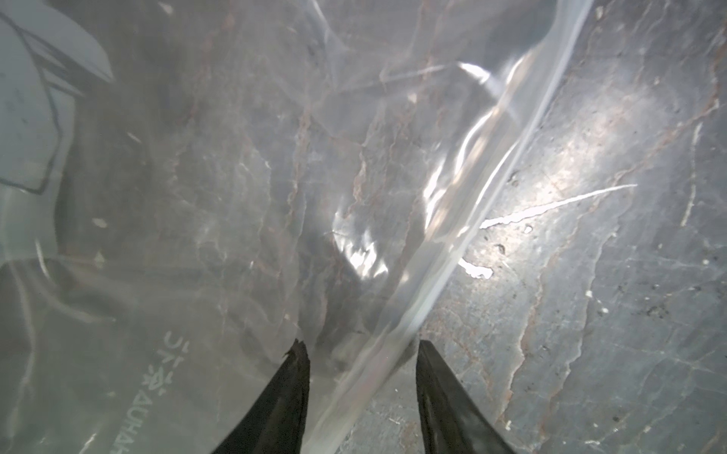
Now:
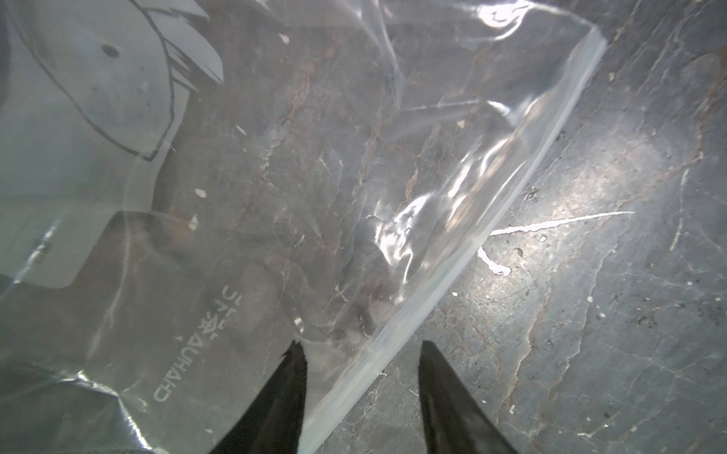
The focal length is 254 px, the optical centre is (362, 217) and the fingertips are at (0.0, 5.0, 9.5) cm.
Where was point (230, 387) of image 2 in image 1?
[195, 442]
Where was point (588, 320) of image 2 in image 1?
[588, 318]
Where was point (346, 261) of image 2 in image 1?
[293, 284]
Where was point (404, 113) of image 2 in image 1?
[338, 91]
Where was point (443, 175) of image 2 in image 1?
[397, 166]
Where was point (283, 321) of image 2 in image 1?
[244, 365]
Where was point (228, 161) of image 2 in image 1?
[126, 179]
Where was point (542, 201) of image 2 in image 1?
[523, 184]
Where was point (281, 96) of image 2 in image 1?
[176, 87]
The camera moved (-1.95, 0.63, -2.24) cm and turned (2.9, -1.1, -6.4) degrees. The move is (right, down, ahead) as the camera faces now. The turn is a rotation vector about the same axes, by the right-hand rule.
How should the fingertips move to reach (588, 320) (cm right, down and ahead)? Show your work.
Match in image 1: (588, 318)
Lens distortion: small
With the camera's turn undone = (588, 318) rotated by (-2.9, 1.1, 6.4) degrees = (589, 361)
Shift in y = 361 - 320 = 41 px
Pixels from centre = 361 - 217 = 144 px
Depth = (focal length * move down - pixels from centre * move ahead) / shift = (254 * 0.63 - 144 * (-2.24)) / 41 = (160.02 - (-322.56)) / 41 = 482.58 / 41 = 11.8 cm
Right of the camera ~ 10.5 cm
Down from the camera ~ 4.5 cm
From the fingertips = (right, down, depth) - fingertips = (10.5, 4.5, 11.8) - (0.0, 5.0, 9.5) = (10.5, -0.5, 2.3) cm
Would closing now pinch that exact spot? no
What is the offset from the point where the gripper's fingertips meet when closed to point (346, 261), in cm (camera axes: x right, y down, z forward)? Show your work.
Match in image 1: (293, 284)
Lens distortion: small
With the camera's turn undone = (293, 284) rotated by (-2.9, 1.1, 6.4) degrees = (289, 290)
Shift in x = 289 - 346 = -57 px
Pixels from centre = 289 - 362 = -73 px
Depth = (focal length * move right - pixels from centre * move ahead) / shift = (254 * (-1.95) - (-73) * (-2.24)) / (-57) = (-495.3 - 163.52) / (-57) = -658.82 / (-57) = 11.6 cm
Right of the camera = (x - centre x) * depth / focal length = (346 - 362) * 11.6 / 254 = -0.7 cm
Down from the camera = (y - centre y) * depth / focal length = (261 - 217) * 11.6 / 254 = 2.0 cm
From the fingertips = (right, down, depth) - fingertips = (-0.7, 2.0, 11.6) - (0.0, 5.0, 9.5) = (-0.7, -3.0, 2.1) cm
Would closing now pinch that exact spot? no
